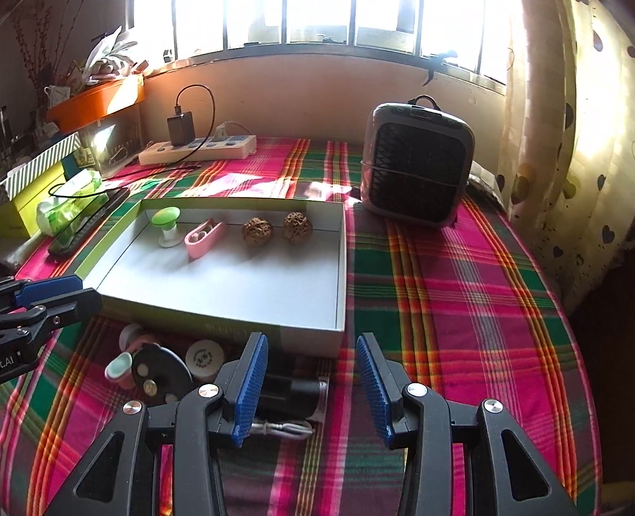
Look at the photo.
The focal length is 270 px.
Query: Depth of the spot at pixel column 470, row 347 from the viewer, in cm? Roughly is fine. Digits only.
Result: 18
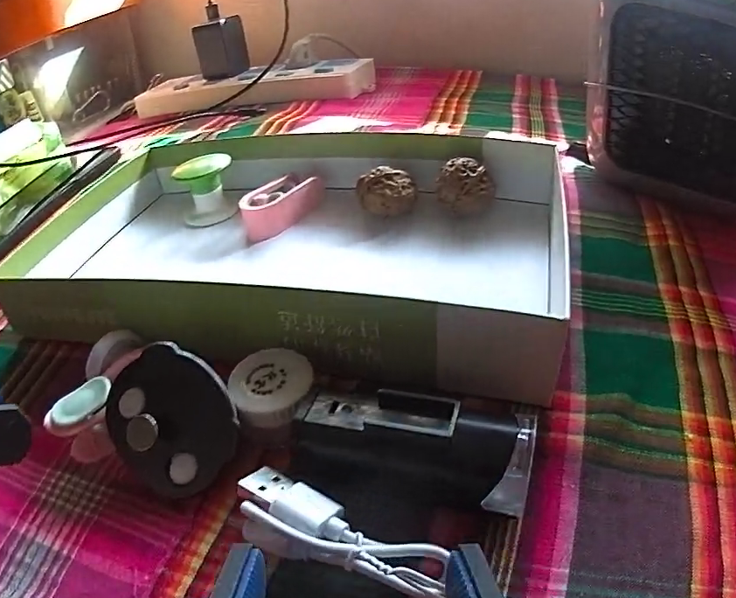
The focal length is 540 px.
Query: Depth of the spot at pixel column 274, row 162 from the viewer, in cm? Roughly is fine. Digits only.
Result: 30
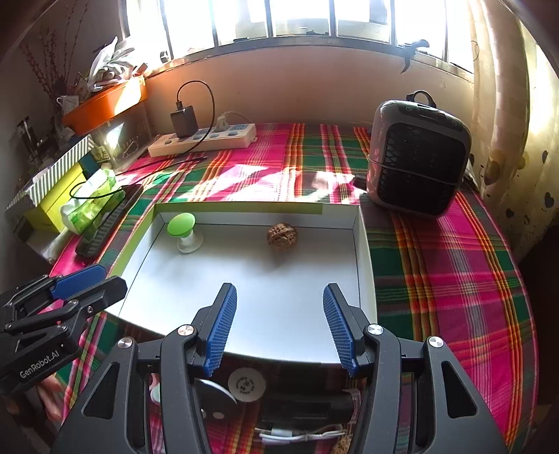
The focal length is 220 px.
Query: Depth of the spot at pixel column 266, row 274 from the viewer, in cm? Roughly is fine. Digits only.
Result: 20
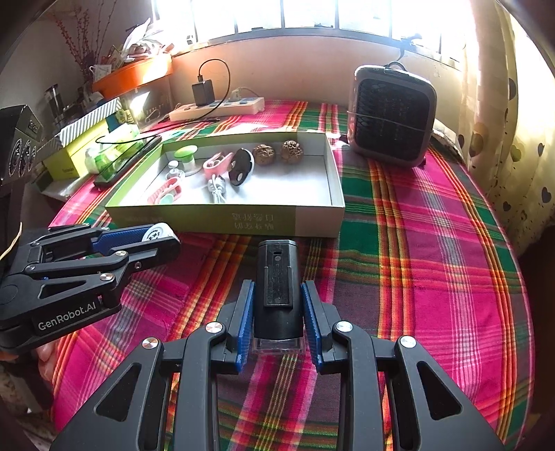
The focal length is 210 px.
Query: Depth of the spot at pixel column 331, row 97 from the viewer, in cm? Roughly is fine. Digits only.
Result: 47
